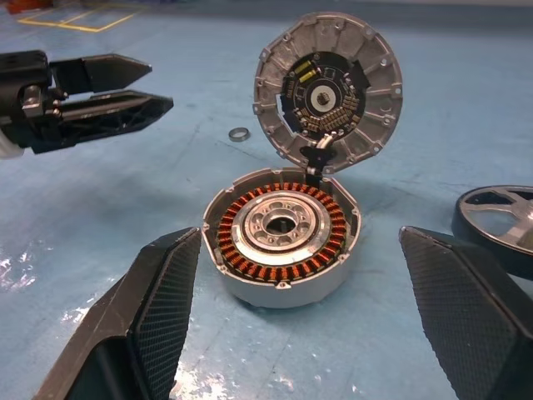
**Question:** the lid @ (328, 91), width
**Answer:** 9.0cm.

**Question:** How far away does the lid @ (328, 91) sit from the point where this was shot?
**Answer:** 19.7cm.

